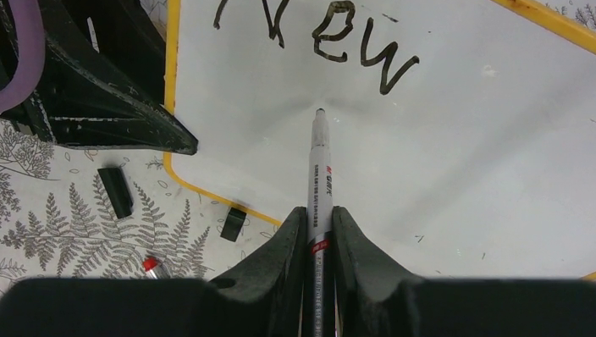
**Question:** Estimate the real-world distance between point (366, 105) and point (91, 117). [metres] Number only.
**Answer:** 0.161

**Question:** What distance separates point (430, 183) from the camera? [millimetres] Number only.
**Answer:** 213

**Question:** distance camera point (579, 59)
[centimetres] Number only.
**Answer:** 13.9

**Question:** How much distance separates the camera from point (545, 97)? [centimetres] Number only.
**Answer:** 15.4

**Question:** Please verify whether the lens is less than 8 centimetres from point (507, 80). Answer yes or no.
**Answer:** No

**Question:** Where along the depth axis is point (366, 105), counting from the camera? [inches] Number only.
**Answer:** 7.3

